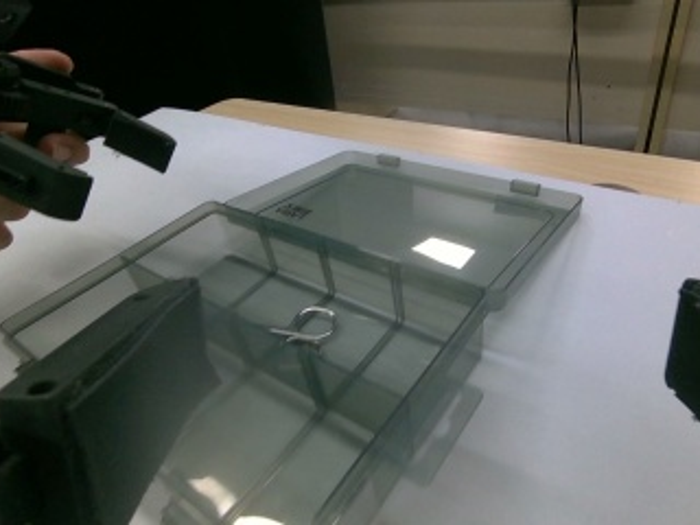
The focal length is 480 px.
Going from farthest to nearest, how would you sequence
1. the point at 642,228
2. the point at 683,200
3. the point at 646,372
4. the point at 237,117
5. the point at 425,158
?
the point at 237,117 → the point at 425,158 → the point at 683,200 → the point at 642,228 → the point at 646,372

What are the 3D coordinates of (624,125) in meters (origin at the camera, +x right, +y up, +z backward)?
(0.791, 0.394, -1.297)

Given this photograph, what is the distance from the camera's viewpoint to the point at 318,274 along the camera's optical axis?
0.279 meters

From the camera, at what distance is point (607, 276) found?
249 mm

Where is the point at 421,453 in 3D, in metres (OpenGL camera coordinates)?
(0.029, -0.078, -0.191)

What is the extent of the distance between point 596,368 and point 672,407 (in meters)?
0.033

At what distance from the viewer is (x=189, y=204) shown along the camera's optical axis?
40.3cm

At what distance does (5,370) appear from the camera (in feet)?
0.919

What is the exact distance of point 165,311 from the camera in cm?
7.9

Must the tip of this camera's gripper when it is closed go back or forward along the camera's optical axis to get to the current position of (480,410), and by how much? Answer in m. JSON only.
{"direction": "forward", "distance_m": 0.090}

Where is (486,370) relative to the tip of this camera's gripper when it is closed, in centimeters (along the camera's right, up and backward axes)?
(4.5, -4.4, -10.6)

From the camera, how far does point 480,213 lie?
30.9cm

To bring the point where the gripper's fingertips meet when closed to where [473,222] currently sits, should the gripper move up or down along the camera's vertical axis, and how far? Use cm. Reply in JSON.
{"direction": "up", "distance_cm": 3.3}

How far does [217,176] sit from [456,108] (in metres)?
1.256

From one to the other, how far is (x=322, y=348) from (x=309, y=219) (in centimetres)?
12.1

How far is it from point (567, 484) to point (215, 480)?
13.9 cm

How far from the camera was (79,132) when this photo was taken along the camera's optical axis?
0.292m

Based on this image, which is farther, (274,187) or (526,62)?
(526,62)

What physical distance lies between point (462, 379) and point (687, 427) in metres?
0.090

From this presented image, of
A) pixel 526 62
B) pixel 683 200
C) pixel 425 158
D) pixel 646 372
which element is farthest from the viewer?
pixel 526 62

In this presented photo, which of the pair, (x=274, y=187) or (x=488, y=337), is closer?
(x=488, y=337)

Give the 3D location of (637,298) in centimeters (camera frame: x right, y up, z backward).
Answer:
(14.8, -1.9, -23.2)

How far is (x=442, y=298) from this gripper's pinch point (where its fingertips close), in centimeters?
11.3

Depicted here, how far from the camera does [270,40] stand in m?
1.175

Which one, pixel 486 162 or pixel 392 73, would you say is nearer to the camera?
pixel 486 162

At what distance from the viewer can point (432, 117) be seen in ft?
5.229

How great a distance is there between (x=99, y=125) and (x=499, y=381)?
270 millimetres
